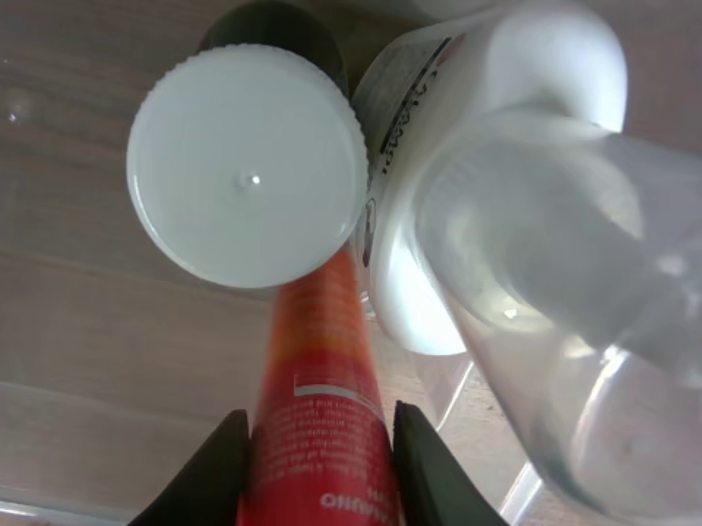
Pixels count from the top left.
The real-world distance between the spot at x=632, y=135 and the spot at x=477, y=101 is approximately 14.0 cm.
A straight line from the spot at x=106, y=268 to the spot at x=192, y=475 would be 14.0 cm long.
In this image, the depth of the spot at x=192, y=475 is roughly 6.5 cm.
